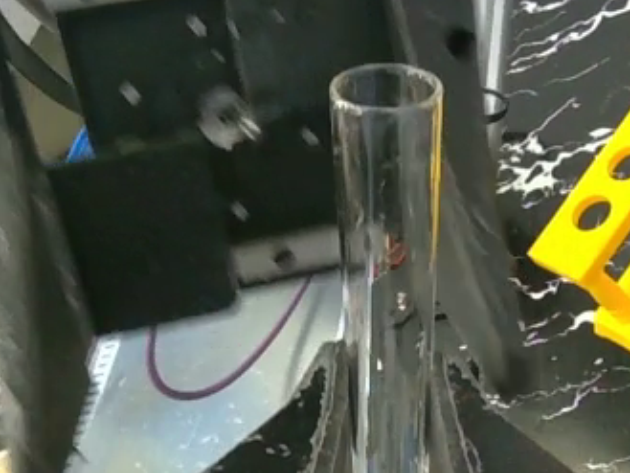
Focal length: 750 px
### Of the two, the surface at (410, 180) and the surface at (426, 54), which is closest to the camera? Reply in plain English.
The surface at (410, 180), it seems.

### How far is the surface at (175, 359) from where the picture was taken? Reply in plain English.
Its depth is about 74.4 centimetres.

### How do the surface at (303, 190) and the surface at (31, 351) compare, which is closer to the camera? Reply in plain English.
The surface at (31, 351) sits closer.

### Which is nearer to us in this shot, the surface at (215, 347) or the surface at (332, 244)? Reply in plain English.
The surface at (332, 244) is closest.

